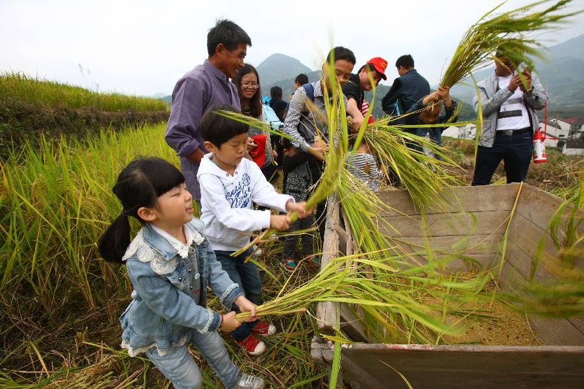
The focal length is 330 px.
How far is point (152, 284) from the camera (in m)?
1.250
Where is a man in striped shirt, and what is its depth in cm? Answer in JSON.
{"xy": [316, 117], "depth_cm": 223.2}
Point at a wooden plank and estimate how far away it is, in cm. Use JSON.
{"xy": [455, 200], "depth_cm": 215.1}
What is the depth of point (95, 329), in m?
2.034
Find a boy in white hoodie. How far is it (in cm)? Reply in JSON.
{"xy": [237, 210], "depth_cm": 152.1}
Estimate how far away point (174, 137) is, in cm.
180.3
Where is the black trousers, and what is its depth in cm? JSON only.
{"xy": [509, 155], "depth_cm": 258.2}
